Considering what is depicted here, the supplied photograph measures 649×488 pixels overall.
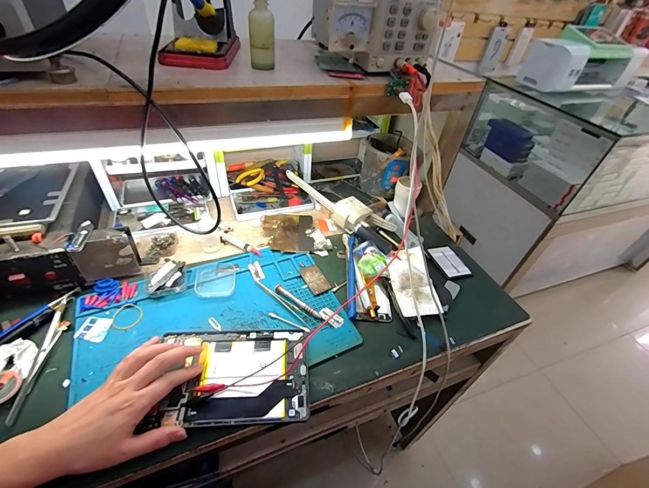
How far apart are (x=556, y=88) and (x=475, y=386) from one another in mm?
1116

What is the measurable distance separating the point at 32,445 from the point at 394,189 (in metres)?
0.689

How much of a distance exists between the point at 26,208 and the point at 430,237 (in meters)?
0.716

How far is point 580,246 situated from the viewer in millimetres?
1494

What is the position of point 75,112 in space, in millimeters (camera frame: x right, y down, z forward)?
(-285, -151, 353)

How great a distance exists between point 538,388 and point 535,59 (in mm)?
1262

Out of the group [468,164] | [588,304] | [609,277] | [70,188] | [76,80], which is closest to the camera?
[76,80]

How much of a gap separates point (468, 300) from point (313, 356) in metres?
0.300

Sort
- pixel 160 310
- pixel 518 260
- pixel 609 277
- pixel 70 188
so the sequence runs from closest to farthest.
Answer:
pixel 160 310 < pixel 70 188 < pixel 518 260 < pixel 609 277

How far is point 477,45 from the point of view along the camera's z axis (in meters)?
1.606

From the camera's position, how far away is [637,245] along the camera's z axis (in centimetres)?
169.8

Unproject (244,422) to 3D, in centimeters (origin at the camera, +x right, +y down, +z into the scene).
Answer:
(-9.6, 21.5, 37.1)

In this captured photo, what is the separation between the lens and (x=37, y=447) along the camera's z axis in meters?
0.299

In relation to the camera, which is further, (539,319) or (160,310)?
(539,319)

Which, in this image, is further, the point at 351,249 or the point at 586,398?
the point at 586,398

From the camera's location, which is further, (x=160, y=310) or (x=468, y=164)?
(x=468, y=164)

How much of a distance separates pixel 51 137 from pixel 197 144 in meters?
0.158

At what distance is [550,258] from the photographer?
1.546m

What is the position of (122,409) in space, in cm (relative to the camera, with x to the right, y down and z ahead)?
(-22.0, 18.0, 33.6)

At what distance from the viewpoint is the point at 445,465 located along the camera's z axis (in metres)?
0.976

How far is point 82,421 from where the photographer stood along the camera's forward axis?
0.323m

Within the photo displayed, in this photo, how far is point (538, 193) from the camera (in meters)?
1.082

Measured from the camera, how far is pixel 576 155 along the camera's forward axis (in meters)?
0.977
